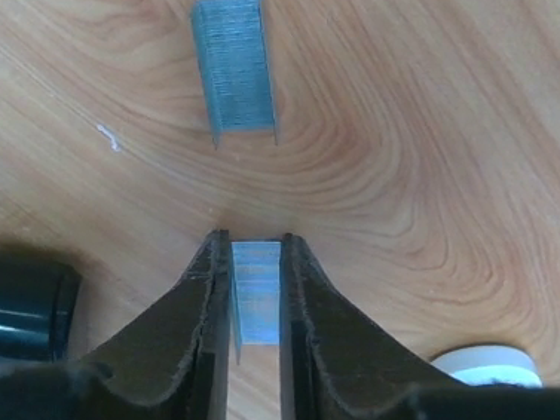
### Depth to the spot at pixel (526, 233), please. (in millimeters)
About 147 millimeters

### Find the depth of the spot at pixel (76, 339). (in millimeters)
About 152 millimeters

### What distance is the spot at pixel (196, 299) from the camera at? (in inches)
About 4.0 inches

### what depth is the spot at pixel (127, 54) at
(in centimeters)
About 12.3 centimeters

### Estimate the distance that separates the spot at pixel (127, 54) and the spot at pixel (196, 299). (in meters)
About 0.052 meters

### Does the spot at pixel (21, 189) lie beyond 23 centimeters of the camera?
No

